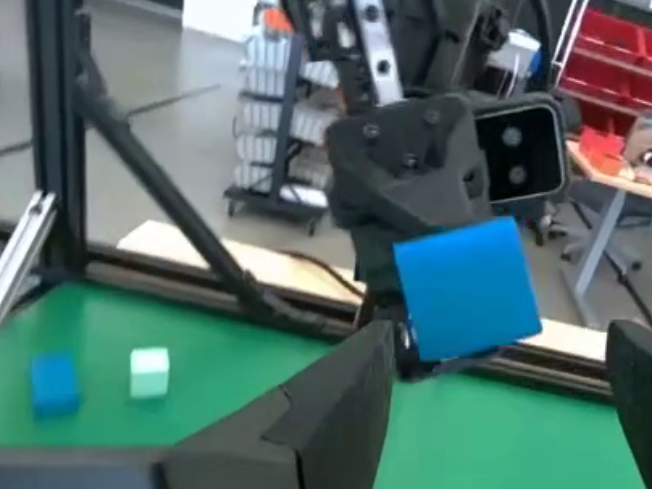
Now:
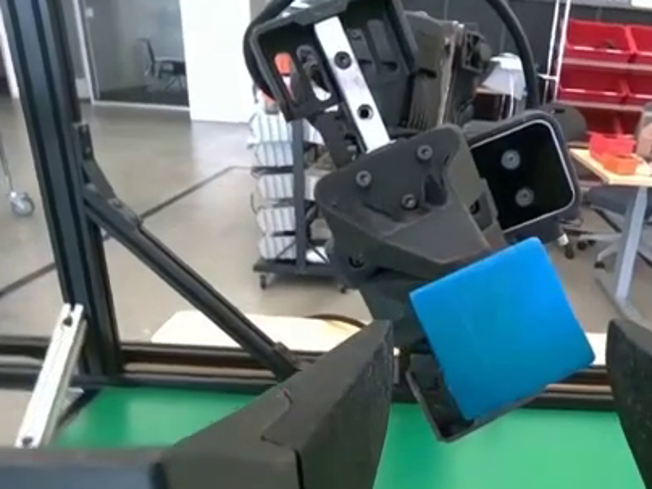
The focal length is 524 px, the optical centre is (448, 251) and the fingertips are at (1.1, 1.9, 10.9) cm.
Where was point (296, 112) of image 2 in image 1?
[319, 53]
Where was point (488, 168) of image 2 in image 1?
[488, 141]
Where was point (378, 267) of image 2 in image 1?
[370, 216]
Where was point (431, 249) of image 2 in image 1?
[421, 209]
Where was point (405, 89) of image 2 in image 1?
[428, 49]
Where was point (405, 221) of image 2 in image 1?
[403, 178]
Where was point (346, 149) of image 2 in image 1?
[359, 98]
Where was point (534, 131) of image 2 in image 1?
[538, 114]
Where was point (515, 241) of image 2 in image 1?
[498, 215]
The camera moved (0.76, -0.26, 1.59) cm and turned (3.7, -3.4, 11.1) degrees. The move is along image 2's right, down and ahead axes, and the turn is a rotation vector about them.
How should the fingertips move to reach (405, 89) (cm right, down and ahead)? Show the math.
Match in image 1: (428, 49)
Lens distortion: small
Without the rotation = (428, 49) rotated by (-3.7, 3.4, -11.1) degrees = (425, 92)
Disparity in x = 425 - 405 = 20 px
Pixels from centre = 425 - 448 = -23 px
Depth = (focal length · move right - pixels from centre · move ahead) / disparity = (524 · 0.76 - (-23) · 1.59) / 20 = (398.24 - (-36.57)) / 20 = 434.81 / 20 = 21.7 cm
Right of the camera = (x - centre x) · depth / focal length = (405 - 448) · 21.7 / 524 = -1.8 cm
Down from the camera = (y - centre y) · depth / focal length = (89 - 251) · 21.7 / 524 = -6.7 cm
Offset = (right, down, depth) - fingertips = (-1.8, -6.7, 21.7) - (1.1, 1.9, 10.9) = (-2.9, -8.6, 10.8) cm
Between the fingers? no
